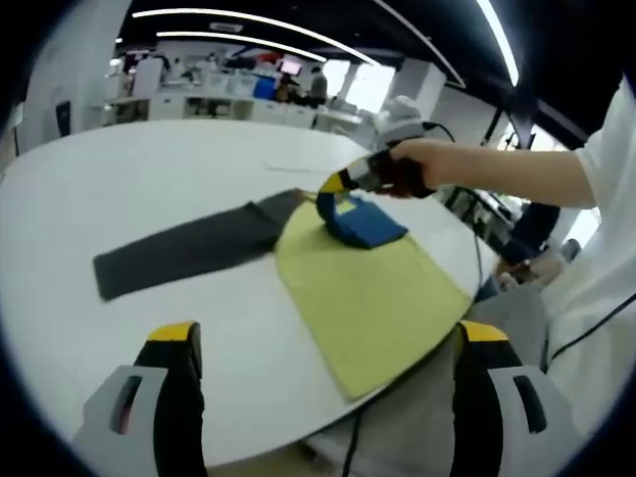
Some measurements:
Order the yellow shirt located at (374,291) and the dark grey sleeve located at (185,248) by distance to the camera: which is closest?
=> The dark grey sleeve
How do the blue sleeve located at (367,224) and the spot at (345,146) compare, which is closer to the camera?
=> The blue sleeve located at (367,224)
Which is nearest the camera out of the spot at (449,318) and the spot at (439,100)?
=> The spot at (449,318)
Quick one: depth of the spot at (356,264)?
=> 15.0 in
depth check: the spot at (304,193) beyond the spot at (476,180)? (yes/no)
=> Yes
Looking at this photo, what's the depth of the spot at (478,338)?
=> 3.0 in
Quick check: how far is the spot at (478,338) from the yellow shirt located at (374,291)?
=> 10.5 in
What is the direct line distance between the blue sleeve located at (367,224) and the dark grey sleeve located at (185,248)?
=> 15.0 in
